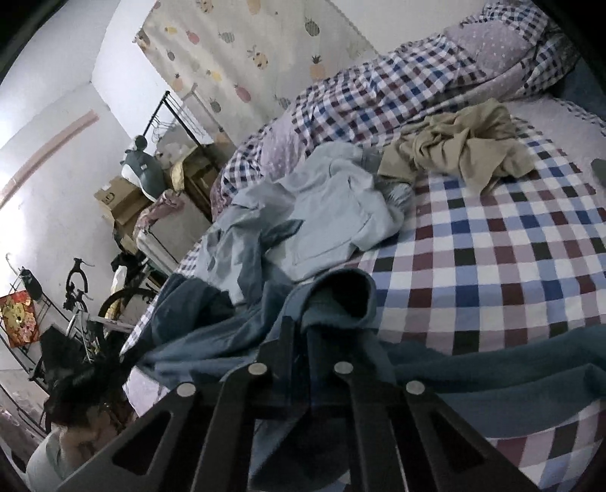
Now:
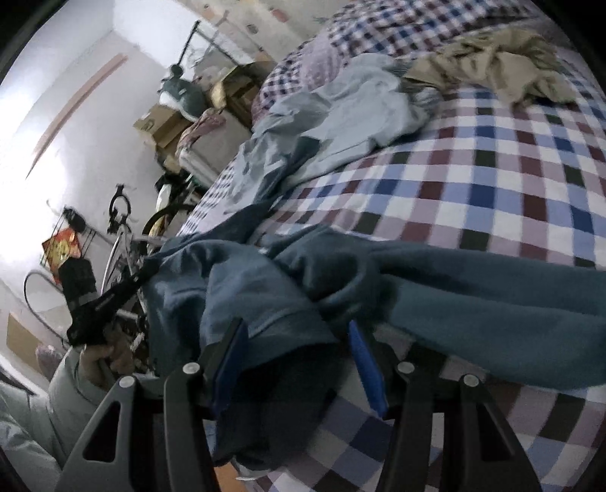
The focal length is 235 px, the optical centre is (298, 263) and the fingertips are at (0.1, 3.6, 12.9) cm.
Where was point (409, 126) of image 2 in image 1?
[390, 230]
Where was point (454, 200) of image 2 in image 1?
[444, 305]
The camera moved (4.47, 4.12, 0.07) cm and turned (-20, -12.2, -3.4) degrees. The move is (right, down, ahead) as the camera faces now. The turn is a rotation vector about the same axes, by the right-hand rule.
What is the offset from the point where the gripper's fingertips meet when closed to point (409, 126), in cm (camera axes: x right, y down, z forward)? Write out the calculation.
In image 1: (390, 230)
Lens distortion: too large to triangulate
Estimated depth ~ 22.3 cm
Right of the camera ~ 13.3 cm
Down from the camera ~ -16.5 cm
Offset = (right, down, depth) - fingertips = (13.3, -16.5, 22.3) - (0.1, 3.6, 12.9) = (13.2, -20.1, 9.4) cm
Would the fingertips close on that exact spot? no
